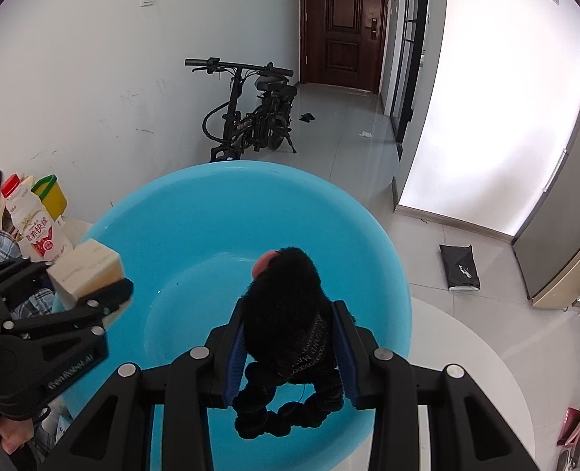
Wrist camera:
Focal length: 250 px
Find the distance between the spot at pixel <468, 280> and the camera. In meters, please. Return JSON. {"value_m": 1.01}
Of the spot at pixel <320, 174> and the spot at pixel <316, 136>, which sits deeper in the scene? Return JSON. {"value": "spot at pixel <316, 136>"}
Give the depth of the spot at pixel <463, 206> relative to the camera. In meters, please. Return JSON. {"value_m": 1.21}
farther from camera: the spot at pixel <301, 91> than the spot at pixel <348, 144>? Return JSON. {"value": true}
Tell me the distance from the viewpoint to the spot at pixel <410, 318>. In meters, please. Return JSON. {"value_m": 0.14}
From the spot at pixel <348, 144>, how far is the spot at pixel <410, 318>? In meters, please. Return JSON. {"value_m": 1.99}
